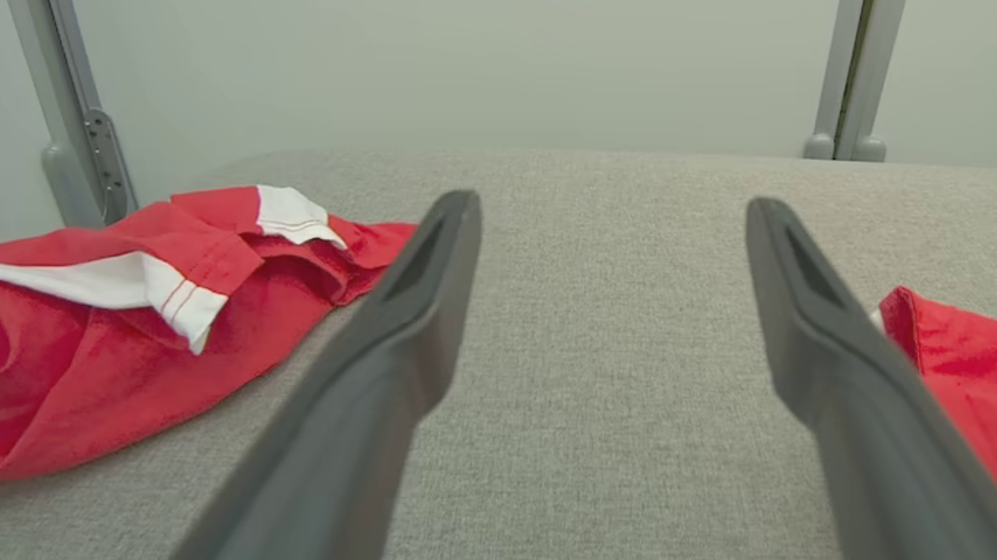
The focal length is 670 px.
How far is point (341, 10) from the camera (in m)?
0.832
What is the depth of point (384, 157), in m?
0.505
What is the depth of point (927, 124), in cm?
89.6
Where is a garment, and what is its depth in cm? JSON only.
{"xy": [66, 338], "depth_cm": 25.1}
